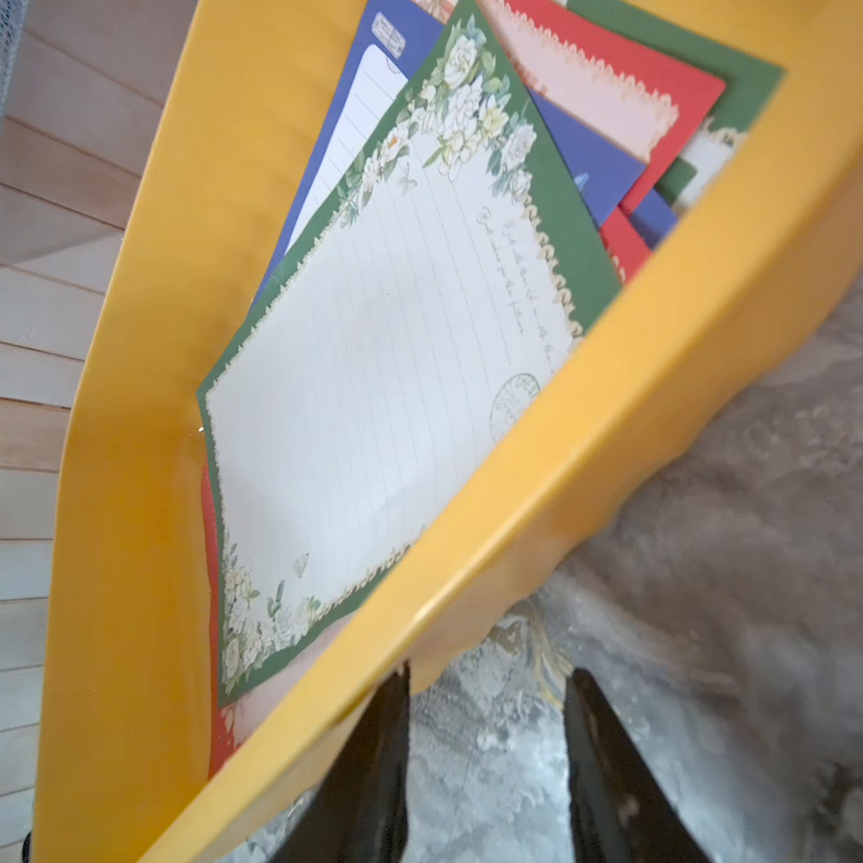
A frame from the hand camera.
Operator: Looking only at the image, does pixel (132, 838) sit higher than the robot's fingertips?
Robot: no
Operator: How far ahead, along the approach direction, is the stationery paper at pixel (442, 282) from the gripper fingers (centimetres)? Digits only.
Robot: 9.8
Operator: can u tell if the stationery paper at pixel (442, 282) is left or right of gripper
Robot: left
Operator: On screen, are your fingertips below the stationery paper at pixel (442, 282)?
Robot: yes
